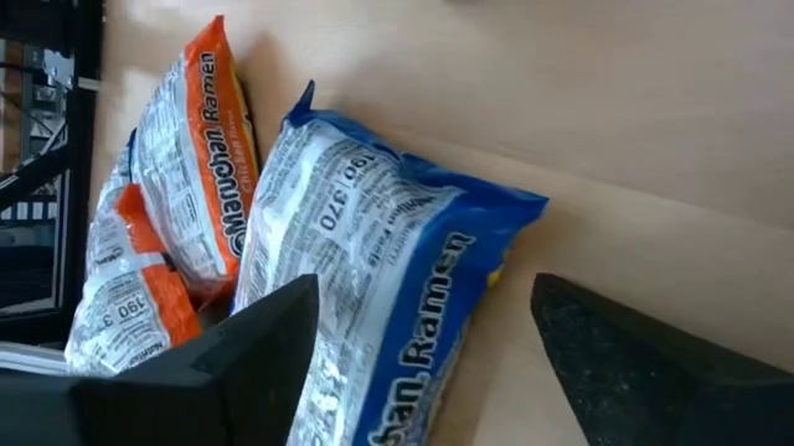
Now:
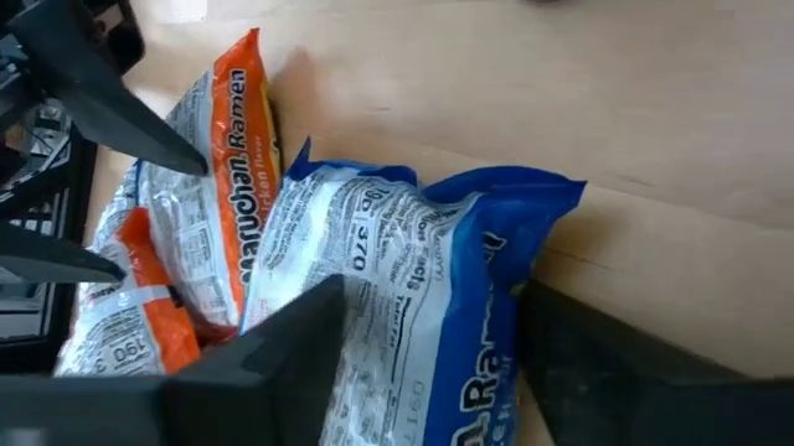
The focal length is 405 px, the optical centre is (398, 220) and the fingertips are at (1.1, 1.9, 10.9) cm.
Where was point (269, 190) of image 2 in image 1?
[244, 156]
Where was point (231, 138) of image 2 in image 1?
[205, 112]
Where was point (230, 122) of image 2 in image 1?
[203, 98]
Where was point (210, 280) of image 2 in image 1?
[198, 238]
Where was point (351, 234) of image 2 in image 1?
[327, 194]
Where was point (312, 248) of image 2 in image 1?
[297, 197]
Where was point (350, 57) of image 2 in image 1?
[306, 41]
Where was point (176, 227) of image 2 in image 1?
[165, 196]
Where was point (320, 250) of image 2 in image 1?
[300, 201]
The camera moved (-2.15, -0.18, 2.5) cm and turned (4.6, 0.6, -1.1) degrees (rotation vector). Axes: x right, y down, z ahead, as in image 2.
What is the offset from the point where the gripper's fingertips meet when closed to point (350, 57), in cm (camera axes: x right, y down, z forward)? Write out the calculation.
Same point in image 1: (306, 41)
Lens distortion: small
With the camera's turn undone = (306, 41) rotated by (-4.6, -0.6, 1.1) degrees = (308, 77)
Shift in x = 308 - 350 = -42 px
Pixels from centre = 308 - 398 = -90 px
Depth = (focal length * move right - pixels from centre * move ahead) / shift = (405 * (-2.15) - (-90) * 2.5) / (-42) = (-870.75 - (-225)) / (-42) = -645.75 / (-42) = 15.4 cm
Right of the camera = (x - centre x) * depth / focal length = (350 - 398) * 15.4 / 405 = -1.8 cm
Down from the camera = (y - centre y) * depth / focal length = (57 - 220) * 15.4 / 405 = -6.2 cm
From the fingertips = (right, down, depth) - fingertips = (-1.8, -6.2, 15.4) - (1.1, 1.9, 10.9) = (-2.9, -8.1, 4.5) cm
Would the fingertips close on that exact spot? no
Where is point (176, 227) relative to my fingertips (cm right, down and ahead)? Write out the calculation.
Same point in image 1: (165, 196)
Lens distortion: small
With the camera's turn undone = (165, 196) rotated by (-4.6, -0.6, 1.1) degrees = (160, 224)
Shift in x = 160 - 176 = -16 px
Pixels from centre = 160 - 398 = -238 px
Depth = (focal length * move right - pixels from centre * move ahead) / shift = (405 * (-2.15) - (-238) * 2.5) / (-16) = (-870.75 - (-595)) / (-16) = -275.75 / (-16) = 17.2 cm
Right of the camera = (x - centre x) * depth / focal length = (176 - 398) * 17.2 / 405 = -9.4 cm
Down from the camera = (y - centre y) * depth / focal length = (227 - 220) * 17.2 / 405 = 0.3 cm
From the fingertips = (right, down, depth) - fingertips = (-9.4, 0.3, 17.2) - (1.1, 1.9, 10.9) = (-10.5, -1.6, 6.3) cm
Would the fingertips close on that exact spot? no
